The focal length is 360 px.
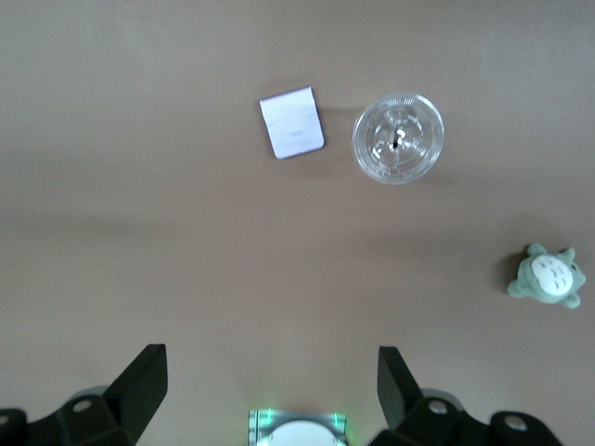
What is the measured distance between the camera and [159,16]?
47.5cm

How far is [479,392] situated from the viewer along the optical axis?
69.3 cm

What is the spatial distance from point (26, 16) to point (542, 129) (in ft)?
2.41

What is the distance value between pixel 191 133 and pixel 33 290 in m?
0.41

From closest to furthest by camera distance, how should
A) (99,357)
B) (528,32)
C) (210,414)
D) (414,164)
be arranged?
1. (414,164)
2. (528,32)
3. (99,357)
4. (210,414)

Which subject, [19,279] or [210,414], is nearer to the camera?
[19,279]

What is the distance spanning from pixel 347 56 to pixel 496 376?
635 mm

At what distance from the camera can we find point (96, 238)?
1.930ft

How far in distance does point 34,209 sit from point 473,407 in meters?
0.87

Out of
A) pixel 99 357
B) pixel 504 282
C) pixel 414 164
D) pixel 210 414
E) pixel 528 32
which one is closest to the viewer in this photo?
pixel 414 164

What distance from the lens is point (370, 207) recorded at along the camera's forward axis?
565 millimetres

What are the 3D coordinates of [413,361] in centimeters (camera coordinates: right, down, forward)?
(21.2, 25.7, 67.0)

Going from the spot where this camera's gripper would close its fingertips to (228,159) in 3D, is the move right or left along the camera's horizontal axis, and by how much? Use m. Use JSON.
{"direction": "left", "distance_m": 0.097}

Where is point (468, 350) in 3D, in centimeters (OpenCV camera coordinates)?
(31.0, 23.3, 65.8)

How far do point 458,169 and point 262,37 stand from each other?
34.2 centimetres

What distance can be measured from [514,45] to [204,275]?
1.886 feet

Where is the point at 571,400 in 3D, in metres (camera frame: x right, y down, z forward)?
(0.529, 0.344, 0.695)

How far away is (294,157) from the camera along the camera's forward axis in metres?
0.54

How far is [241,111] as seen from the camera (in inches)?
20.34

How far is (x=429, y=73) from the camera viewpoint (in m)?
0.50

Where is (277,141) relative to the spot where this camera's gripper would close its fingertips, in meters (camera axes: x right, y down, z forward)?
(-0.022, -0.180, 0.360)

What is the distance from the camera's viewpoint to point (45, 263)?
60.6cm

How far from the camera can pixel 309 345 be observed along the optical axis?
659 millimetres

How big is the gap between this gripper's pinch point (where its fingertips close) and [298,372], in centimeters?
56.3

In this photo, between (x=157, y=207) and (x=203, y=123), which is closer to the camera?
(x=203, y=123)

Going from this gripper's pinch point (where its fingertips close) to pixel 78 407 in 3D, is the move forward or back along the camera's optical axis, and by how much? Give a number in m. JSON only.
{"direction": "back", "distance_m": 0.060}

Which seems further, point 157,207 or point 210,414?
point 210,414
